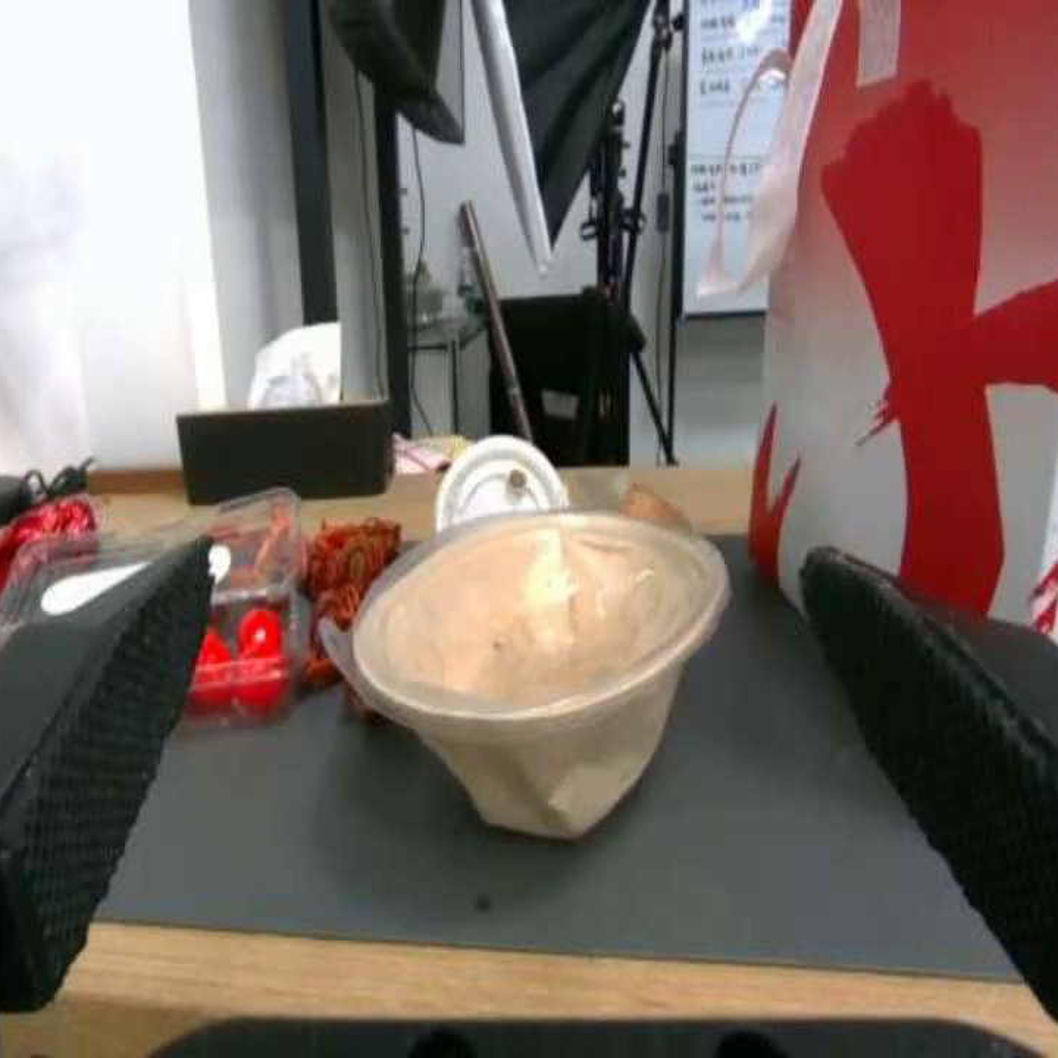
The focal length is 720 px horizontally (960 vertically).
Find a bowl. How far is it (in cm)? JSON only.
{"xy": [538, 654], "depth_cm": 36.6}
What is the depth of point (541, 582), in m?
0.393
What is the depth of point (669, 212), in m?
2.438
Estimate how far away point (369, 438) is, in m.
0.784
